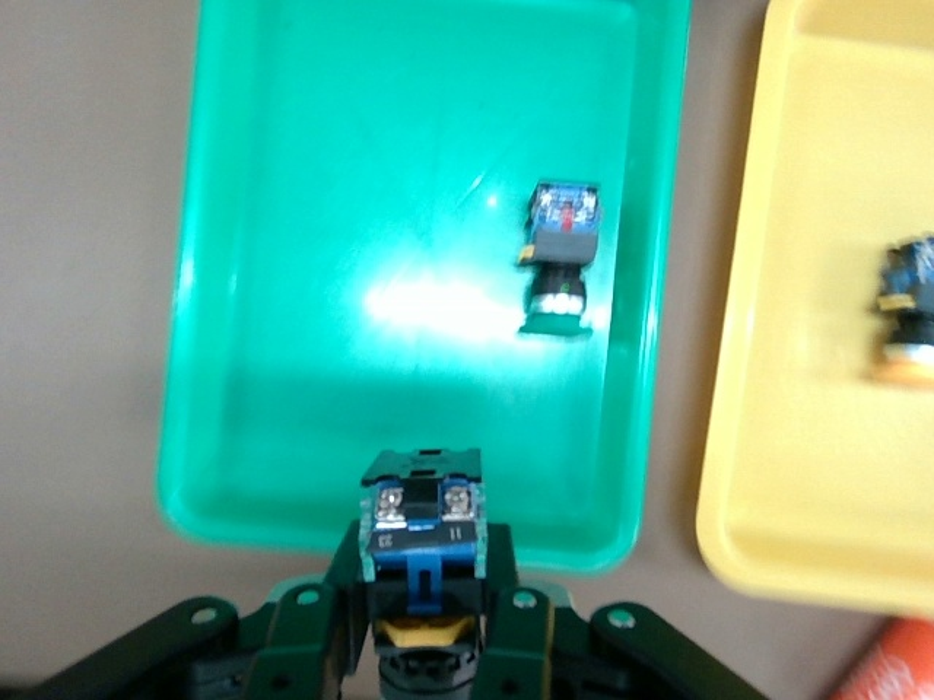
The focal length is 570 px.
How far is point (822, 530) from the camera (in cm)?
32.1
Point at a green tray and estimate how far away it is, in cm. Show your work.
Position in the image: (374, 139)
Edge pixels: (181, 246), (660, 290)
Span in pixels = √((660 - 181)² + (290 - 246)²) = 481 px
Physical span ≈ 24.7 cm
Distance = focal length · physical span / span in pixels = 570 · 24.7 / 481 = 29.3 cm
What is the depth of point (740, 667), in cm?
32.1
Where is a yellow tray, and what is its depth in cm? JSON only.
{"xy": [815, 511], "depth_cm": 32.1}
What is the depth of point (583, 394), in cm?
31.5
